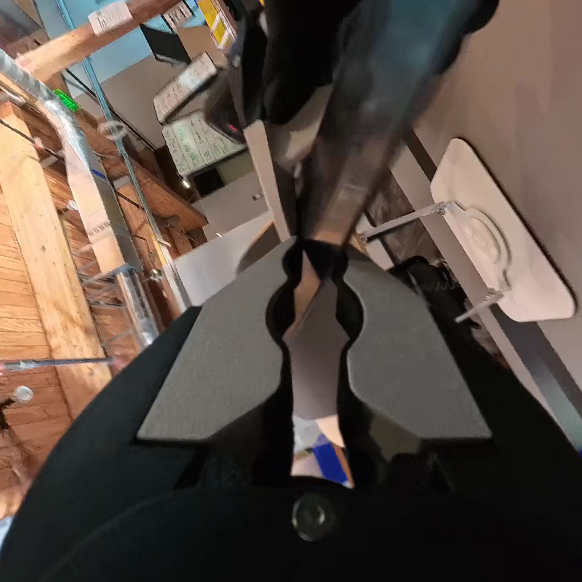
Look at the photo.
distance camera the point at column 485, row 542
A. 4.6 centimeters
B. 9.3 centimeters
A. 4.6 centimeters
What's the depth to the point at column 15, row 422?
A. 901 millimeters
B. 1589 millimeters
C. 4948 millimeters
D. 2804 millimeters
D. 2804 millimeters
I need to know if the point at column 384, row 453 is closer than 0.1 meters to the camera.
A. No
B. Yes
B. Yes
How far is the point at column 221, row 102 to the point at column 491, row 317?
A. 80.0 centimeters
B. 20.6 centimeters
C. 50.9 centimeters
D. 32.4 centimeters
C. 50.9 centimeters
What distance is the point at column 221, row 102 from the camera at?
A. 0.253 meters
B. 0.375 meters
A. 0.253 meters
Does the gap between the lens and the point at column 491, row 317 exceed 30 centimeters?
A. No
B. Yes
B. Yes
